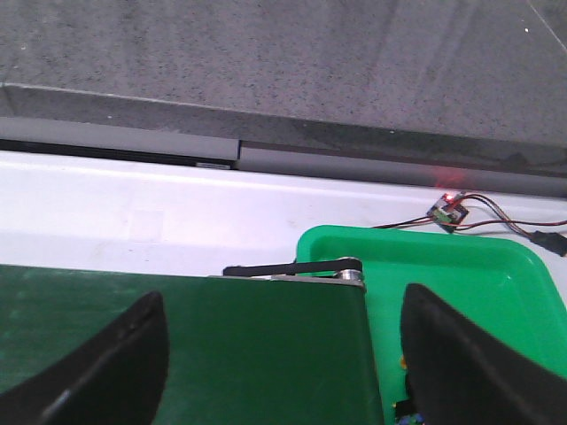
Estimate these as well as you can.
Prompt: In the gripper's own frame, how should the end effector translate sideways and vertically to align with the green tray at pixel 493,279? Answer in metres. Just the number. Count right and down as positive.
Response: [0.221, 0.171]

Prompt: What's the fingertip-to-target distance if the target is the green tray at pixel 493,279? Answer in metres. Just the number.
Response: 0.421

